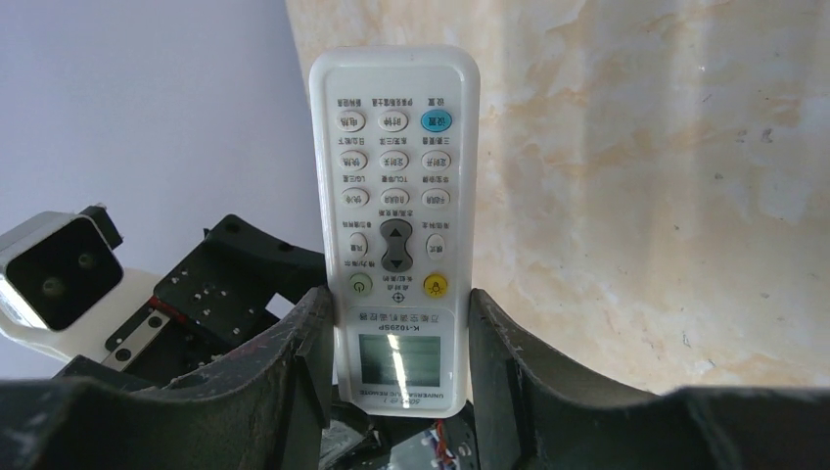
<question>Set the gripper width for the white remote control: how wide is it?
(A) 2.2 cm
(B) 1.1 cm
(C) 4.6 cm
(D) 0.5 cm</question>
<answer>(C) 4.6 cm</answer>
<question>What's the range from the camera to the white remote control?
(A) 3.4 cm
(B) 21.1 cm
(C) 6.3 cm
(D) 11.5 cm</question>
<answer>(D) 11.5 cm</answer>
